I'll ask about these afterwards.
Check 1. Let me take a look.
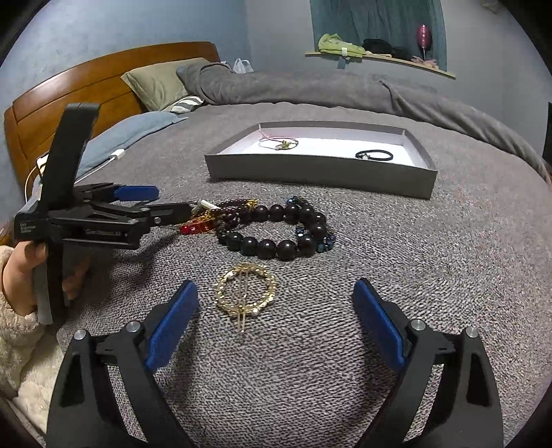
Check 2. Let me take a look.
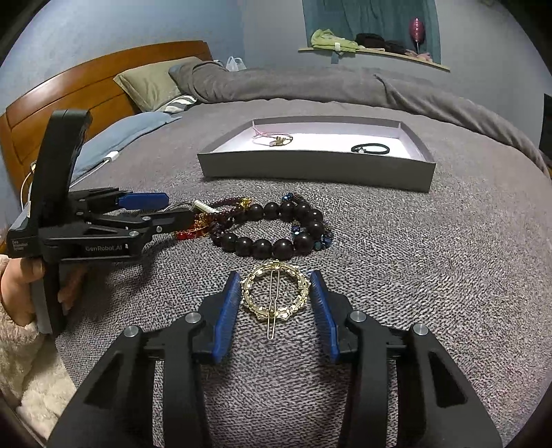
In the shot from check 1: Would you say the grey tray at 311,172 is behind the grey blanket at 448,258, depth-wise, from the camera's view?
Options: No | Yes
Yes
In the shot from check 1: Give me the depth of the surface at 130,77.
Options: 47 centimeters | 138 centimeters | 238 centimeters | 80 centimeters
80 centimeters
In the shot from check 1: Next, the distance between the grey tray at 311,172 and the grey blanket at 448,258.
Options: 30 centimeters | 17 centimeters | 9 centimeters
17 centimeters
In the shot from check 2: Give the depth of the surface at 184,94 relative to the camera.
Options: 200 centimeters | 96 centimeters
96 centimeters
